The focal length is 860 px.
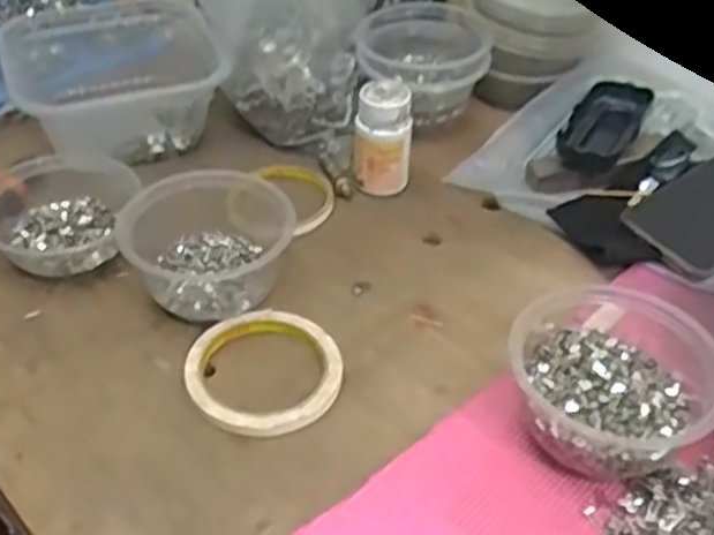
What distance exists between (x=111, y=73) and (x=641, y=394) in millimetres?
590

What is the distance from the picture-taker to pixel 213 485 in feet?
1.583

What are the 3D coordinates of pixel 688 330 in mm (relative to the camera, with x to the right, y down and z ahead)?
(188, 36, 490)

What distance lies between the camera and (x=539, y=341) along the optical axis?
1.655 feet

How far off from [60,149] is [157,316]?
183 mm

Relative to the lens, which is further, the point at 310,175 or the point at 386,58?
the point at 386,58

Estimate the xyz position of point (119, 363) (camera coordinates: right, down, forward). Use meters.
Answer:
(-0.152, 0.062, 0.544)

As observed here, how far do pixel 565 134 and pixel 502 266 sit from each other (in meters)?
0.145

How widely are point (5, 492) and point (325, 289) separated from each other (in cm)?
24.4

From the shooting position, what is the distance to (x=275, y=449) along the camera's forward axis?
50.3 centimetres

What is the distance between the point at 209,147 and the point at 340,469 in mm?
343

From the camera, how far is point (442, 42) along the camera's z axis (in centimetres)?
80.5

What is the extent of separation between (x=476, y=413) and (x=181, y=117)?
1.198 feet

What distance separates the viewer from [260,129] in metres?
0.735

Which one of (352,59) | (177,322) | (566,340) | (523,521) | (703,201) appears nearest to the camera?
(523,521)

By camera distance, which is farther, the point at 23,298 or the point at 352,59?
the point at 352,59

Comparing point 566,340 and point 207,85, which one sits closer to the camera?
point 566,340

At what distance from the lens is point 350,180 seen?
698 mm

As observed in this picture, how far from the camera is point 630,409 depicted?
0.472 m

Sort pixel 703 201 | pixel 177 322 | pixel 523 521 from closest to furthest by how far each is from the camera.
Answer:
pixel 523 521 < pixel 177 322 < pixel 703 201

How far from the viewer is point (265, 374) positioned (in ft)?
1.790

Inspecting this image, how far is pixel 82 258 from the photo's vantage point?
0.594 metres

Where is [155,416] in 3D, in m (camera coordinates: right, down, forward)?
(-0.121, 0.090, 0.511)
